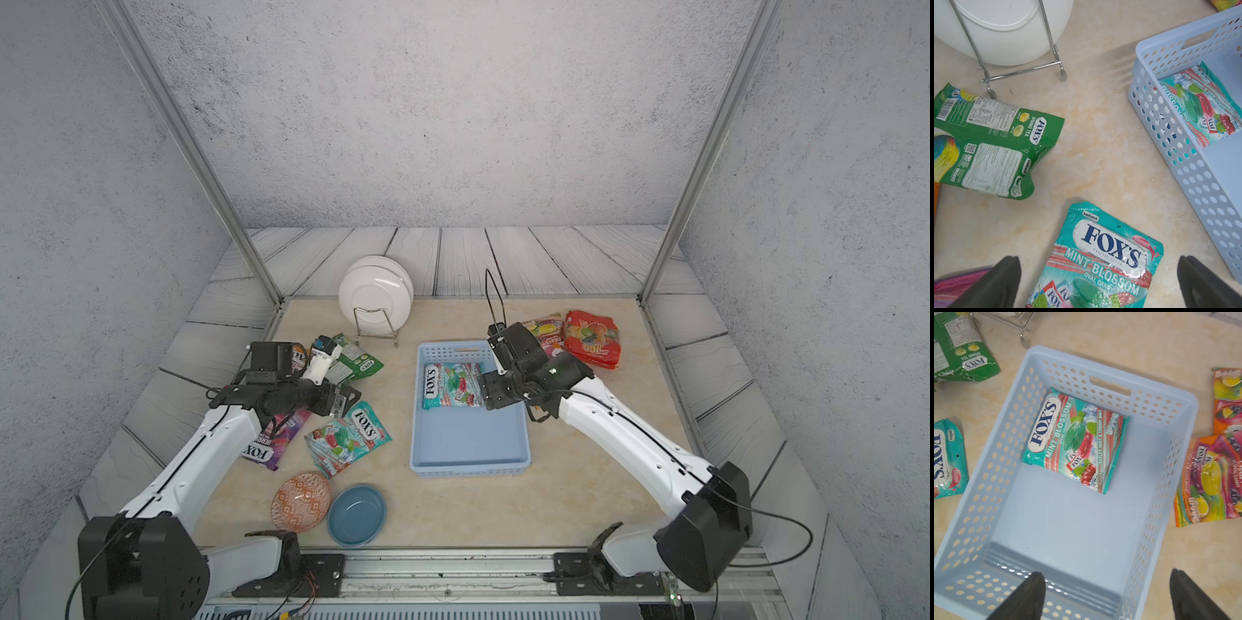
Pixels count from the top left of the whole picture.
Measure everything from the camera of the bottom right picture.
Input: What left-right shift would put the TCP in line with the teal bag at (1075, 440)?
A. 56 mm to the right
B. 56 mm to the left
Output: B. 56 mm to the left
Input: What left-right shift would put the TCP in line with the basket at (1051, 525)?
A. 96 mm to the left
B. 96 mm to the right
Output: A. 96 mm to the left
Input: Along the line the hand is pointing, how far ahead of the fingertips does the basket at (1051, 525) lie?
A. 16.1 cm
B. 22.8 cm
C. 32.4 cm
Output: A. 16.1 cm
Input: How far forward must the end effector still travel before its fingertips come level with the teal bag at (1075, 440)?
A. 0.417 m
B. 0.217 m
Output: B. 0.217 m
